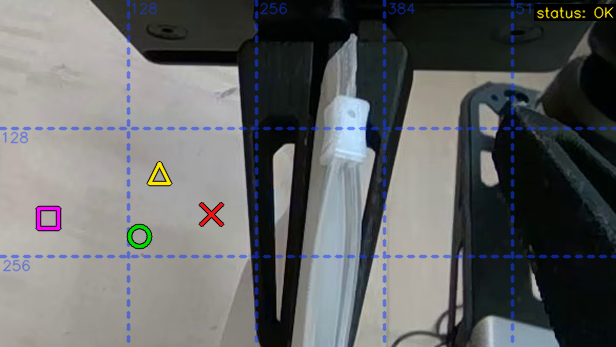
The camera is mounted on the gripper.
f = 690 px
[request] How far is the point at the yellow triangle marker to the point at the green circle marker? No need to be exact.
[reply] approx. 3 centimeters
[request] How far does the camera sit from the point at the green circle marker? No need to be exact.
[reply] approx. 26 centimeters
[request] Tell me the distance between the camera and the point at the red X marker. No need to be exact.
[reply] approx. 27 centimeters
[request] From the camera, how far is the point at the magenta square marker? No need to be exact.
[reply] approx. 25 centimeters
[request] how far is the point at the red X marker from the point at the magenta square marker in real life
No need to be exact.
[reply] approx. 7 centimeters
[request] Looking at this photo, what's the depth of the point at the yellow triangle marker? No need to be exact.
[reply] approx. 28 centimeters
